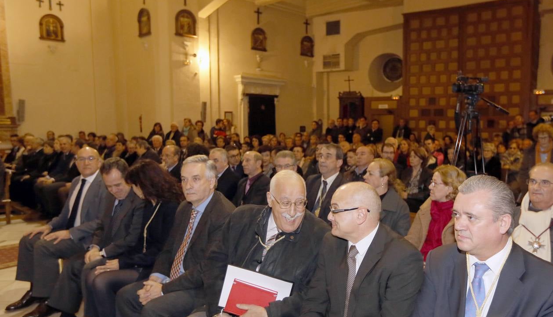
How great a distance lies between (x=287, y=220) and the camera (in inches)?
84.8

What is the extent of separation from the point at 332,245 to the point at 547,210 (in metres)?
1.29

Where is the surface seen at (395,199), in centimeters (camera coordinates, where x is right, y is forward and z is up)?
(91, 302, -32)

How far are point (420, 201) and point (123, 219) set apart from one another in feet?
11.5

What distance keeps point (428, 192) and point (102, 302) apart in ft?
12.4

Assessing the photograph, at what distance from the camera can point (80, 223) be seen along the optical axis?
3.60 m

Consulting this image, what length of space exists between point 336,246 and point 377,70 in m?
12.6

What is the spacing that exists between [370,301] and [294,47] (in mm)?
12859

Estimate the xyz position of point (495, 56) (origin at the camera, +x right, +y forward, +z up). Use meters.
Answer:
(5.85, 10.36, 2.73)

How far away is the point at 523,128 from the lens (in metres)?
8.79

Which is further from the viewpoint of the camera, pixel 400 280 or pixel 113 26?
pixel 113 26

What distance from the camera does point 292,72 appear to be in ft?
45.1

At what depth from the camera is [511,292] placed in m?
1.34

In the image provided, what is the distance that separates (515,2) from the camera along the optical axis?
9.96 meters

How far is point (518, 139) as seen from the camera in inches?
292

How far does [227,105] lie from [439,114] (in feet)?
20.3

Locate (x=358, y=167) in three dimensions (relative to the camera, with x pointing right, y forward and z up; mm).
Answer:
(925, 4438, -98)

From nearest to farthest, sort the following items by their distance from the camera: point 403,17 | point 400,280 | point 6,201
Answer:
1. point 400,280
2. point 6,201
3. point 403,17

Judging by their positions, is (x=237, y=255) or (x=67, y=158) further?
(x=67, y=158)

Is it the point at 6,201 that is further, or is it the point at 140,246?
the point at 6,201

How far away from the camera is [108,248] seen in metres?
2.96

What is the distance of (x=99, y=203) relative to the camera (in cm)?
361

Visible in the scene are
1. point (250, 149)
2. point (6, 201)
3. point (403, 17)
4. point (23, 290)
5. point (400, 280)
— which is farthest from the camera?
point (403, 17)
